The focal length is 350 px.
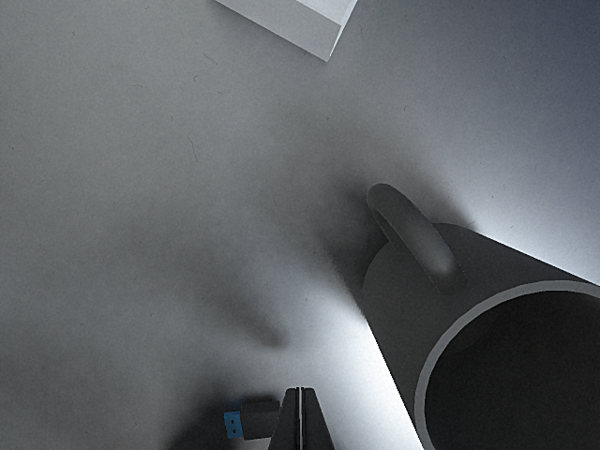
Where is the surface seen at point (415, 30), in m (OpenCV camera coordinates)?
(0.052, -0.087, 0.158)

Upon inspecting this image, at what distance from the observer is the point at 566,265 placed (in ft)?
0.599

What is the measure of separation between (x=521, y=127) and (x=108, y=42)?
0.637ft

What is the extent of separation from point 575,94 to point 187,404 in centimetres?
25.1

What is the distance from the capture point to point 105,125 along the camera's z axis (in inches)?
6.44

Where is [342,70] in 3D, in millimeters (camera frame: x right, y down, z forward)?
(19, -70, 161)

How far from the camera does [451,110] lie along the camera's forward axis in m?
0.166

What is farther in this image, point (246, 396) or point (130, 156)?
point (246, 396)

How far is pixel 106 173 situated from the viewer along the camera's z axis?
0.552 ft

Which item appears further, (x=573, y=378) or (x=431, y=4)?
(x=431, y=4)

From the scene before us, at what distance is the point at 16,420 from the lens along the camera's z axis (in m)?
0.194

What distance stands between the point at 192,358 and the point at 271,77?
14.9 cm

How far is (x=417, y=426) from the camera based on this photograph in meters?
0.106

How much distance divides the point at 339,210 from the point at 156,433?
0.529 feet

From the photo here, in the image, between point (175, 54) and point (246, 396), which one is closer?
point (175, 54)

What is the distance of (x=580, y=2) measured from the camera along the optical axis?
15.7 centimetres

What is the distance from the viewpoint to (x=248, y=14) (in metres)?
0.149
